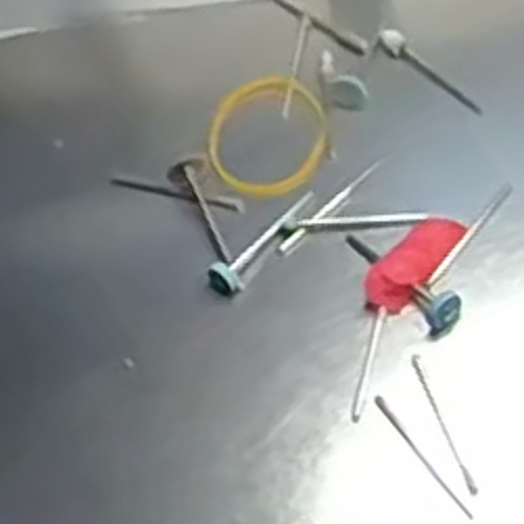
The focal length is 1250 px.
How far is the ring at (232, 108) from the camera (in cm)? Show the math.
Endpoints: (206, 136), (329, 136)
Real size ≈ 4.0 cm
Apparent size = 329 − 206 = 123 px
Depth = focal length × real size / apparent size = 1250 × 4.0 / 123 = 40.7 cm
